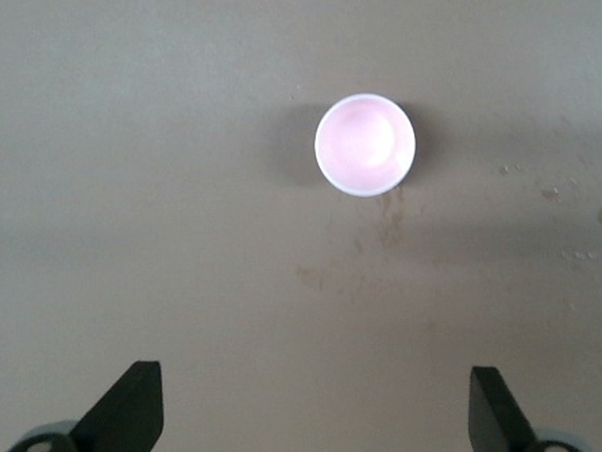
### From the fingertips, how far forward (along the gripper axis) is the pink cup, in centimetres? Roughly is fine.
Roughly 30 cm.

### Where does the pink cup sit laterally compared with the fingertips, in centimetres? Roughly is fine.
Right: 2 cm.

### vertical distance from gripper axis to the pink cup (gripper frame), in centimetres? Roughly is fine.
Up: 9 cm.

